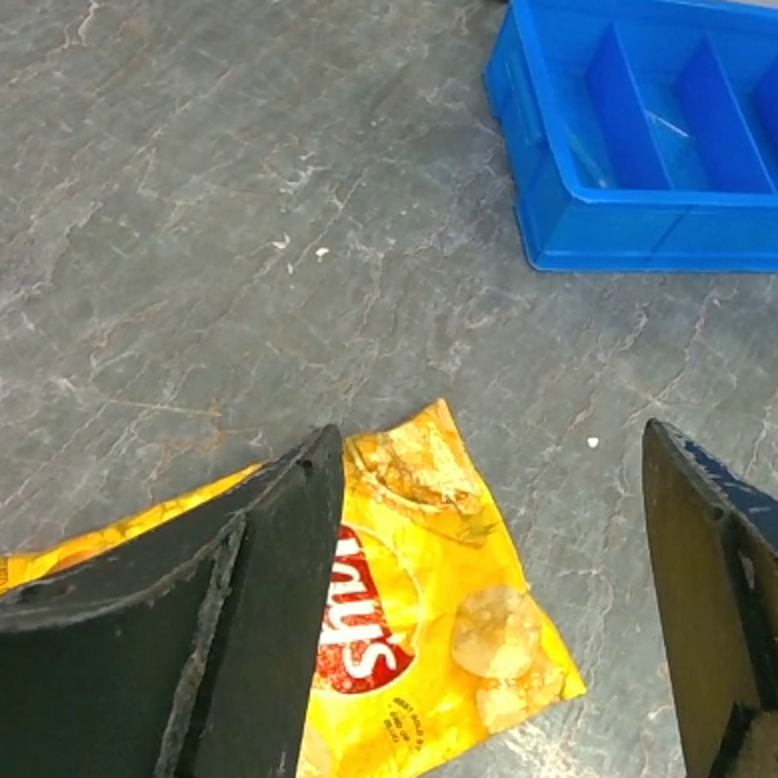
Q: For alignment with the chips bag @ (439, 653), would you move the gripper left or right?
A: Left.
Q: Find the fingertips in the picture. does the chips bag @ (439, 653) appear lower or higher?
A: Lower.
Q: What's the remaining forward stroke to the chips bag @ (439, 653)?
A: ~5.0cm.
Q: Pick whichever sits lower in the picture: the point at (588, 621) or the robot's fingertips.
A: The point at (588, 621).
